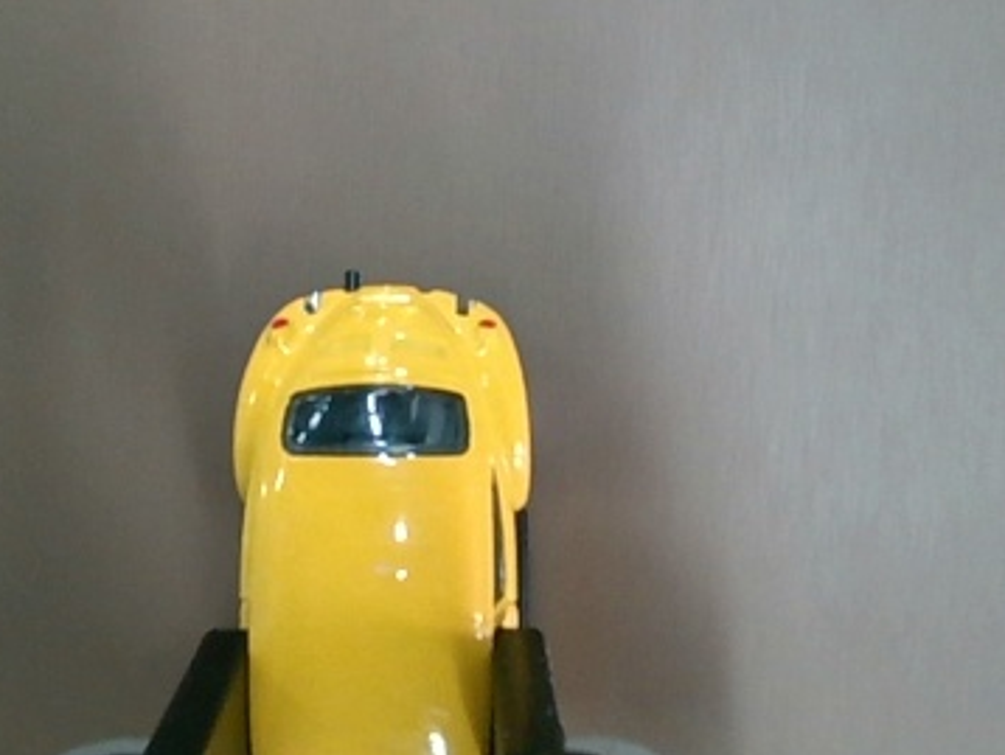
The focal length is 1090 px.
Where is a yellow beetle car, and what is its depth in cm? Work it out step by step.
Position in the image: (383, 408)
Edge pixels: (242, 605), (517, 610)
Apparent size = sqrt((517 - 242)**2 + (610 - 605)**2) = 275 px
Physical size ~ 3.9 cm
Distance = focal length * physical size / apparent size = 1090 * 3.9 / 275 = 15.5 cm
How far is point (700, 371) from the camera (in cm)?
18.1
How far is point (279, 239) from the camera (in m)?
0.191
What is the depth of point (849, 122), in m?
0.179
